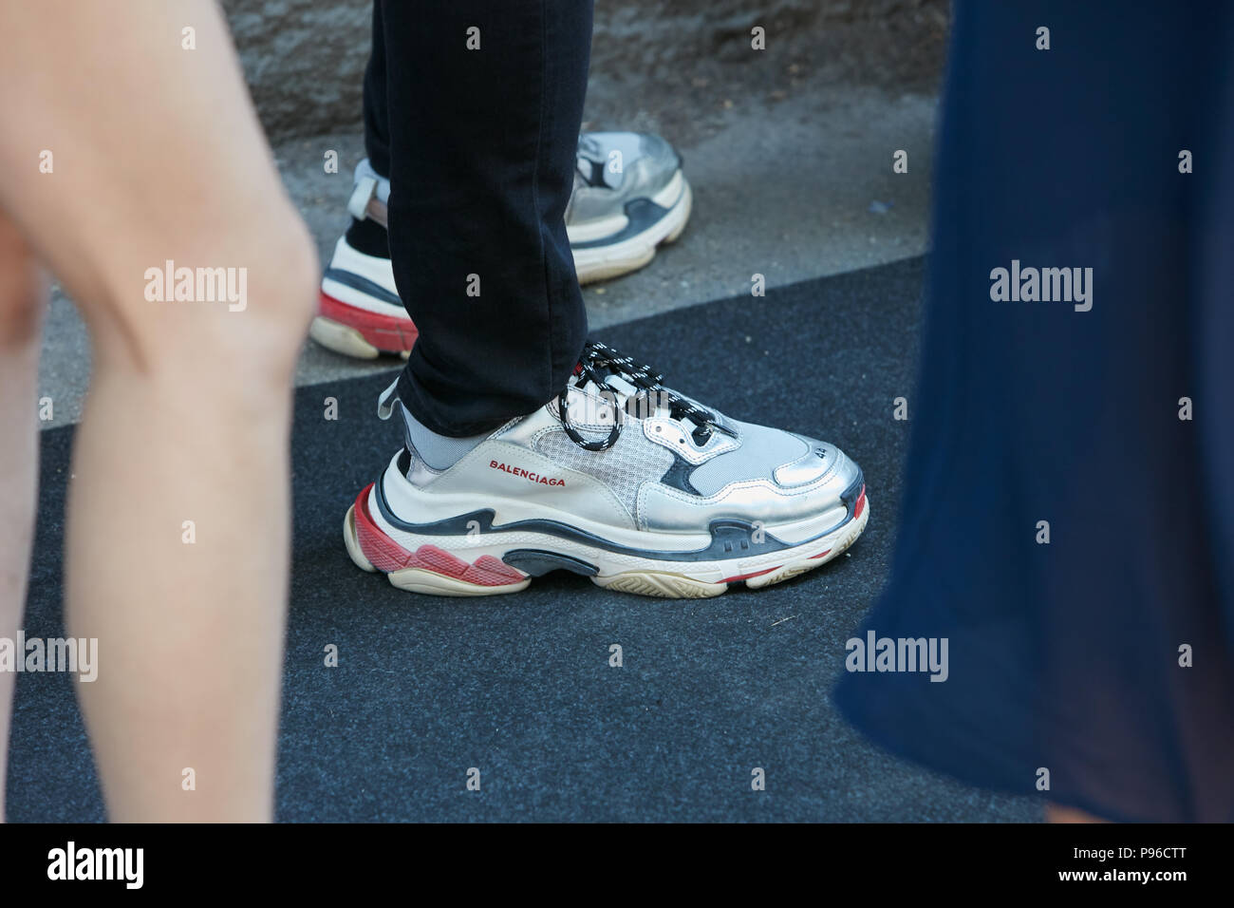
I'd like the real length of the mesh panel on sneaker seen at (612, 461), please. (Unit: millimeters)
Approximately 83 mm.
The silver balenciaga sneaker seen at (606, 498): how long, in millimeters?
Approximately 322 mm.
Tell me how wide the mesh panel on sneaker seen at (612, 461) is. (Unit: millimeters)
Approximately 41 mm.
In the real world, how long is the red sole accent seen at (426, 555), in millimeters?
Approximately 109 mm.
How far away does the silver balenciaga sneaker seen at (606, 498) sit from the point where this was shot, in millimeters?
Approximately 1193 mm.
